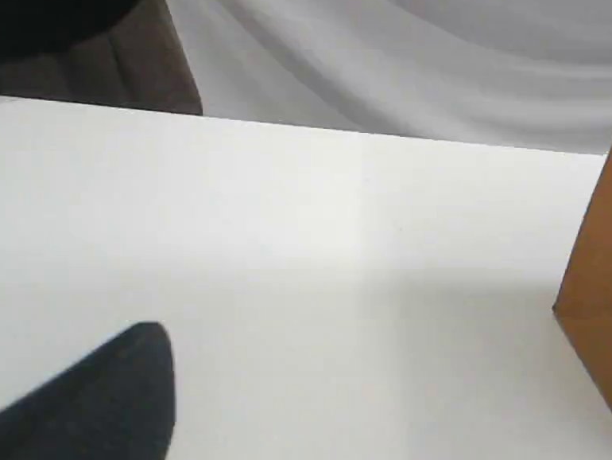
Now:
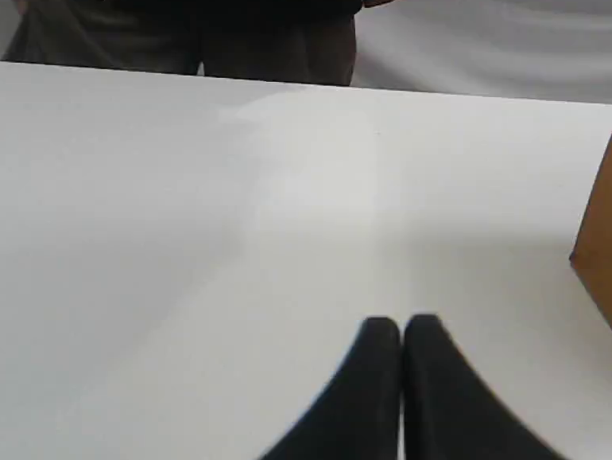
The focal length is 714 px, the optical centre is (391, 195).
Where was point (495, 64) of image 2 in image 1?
[479, 108]
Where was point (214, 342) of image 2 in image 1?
[194, 388]
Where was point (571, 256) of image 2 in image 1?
[554, 306]
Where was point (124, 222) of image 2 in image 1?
[107, 262]
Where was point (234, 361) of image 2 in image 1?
[214, 408]
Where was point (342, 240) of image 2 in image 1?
[326, 285]
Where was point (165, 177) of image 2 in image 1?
[150, 216]
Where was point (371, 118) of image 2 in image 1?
[357, 162]
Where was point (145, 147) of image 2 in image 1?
[131, 186]
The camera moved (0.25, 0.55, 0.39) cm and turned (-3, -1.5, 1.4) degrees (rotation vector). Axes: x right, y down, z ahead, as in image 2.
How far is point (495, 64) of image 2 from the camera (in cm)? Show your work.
Match in image 1: (479, 108)
Lens distortion: small
Without the rotation = (479, 108) rotated by (3, 1.5, -1.4) degrees = (496, 67)
Parallax in y = 67 - 64 = 3 px, too small to triangulate
Depth: about 123.0 cm
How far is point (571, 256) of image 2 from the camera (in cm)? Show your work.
Match in image 1: (554, 306)
Lens distortion: small
Without the rotation = (554, 306) rotated by (3, 1.5, -1.4) degrees = (575, 264)
Parallax in y = 264 - 256 = 8 px, too small to triangulate
Depth: about 45.7 cm
